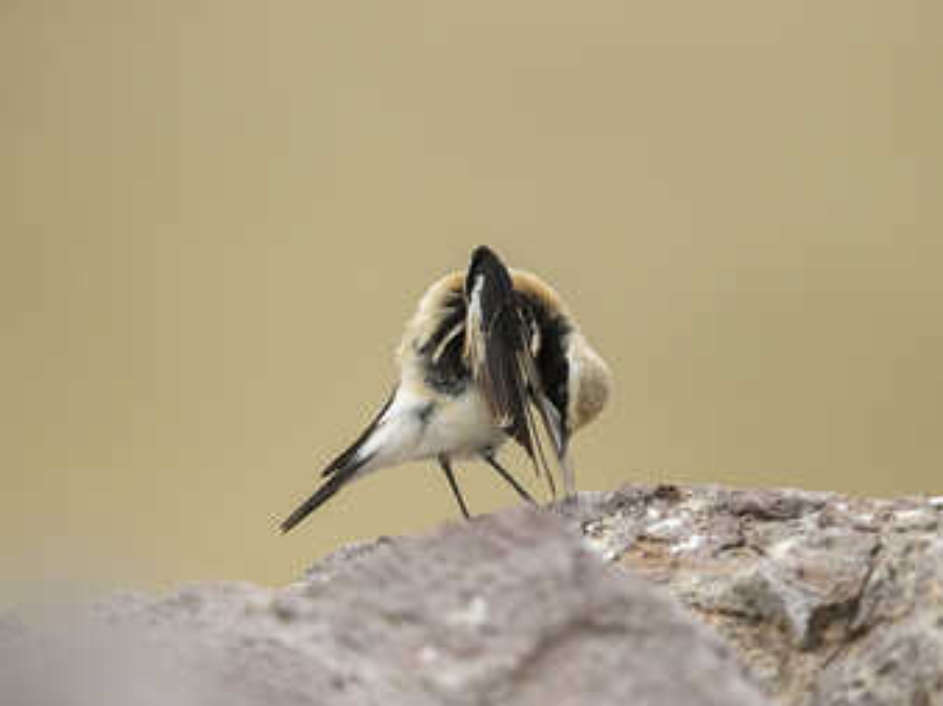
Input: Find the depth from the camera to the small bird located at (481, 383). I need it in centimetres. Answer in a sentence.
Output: In camera coordinates, the small bird located at (481, 383) has a depth of 82 cm.
